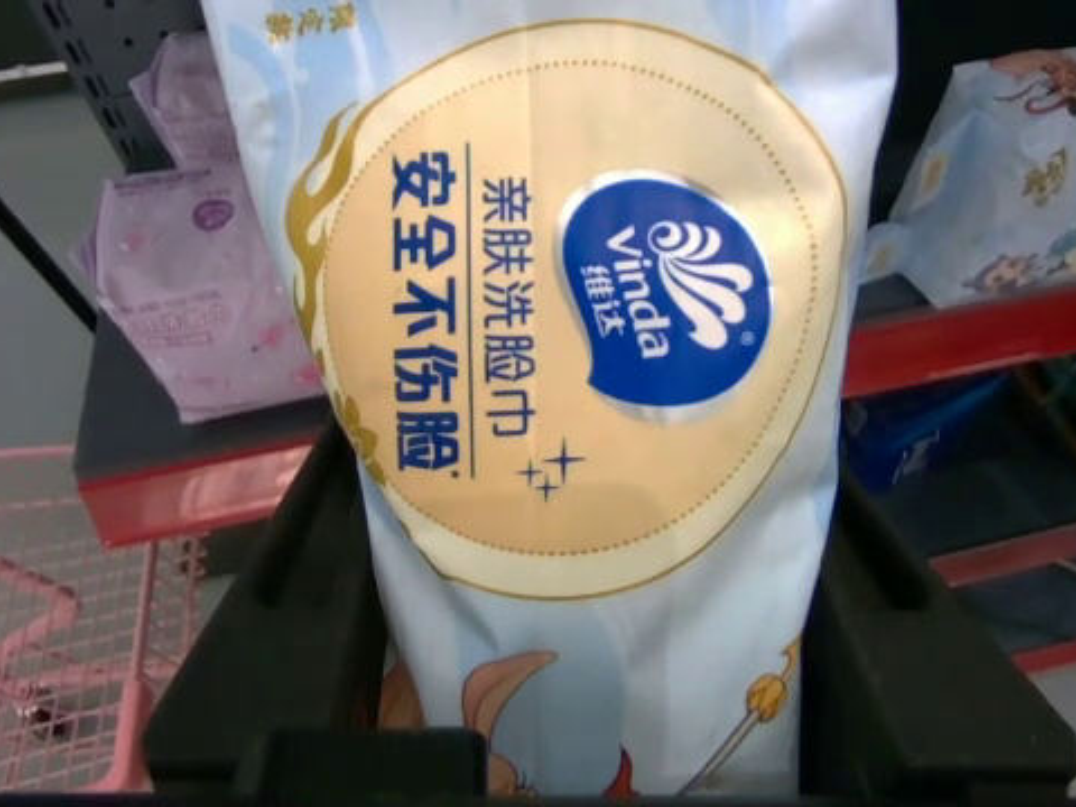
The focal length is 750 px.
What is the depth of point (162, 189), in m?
0.338
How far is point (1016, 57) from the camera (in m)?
0.369
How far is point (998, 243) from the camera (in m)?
0.372
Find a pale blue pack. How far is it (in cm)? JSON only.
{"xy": [1063, 180], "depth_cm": 34.9}
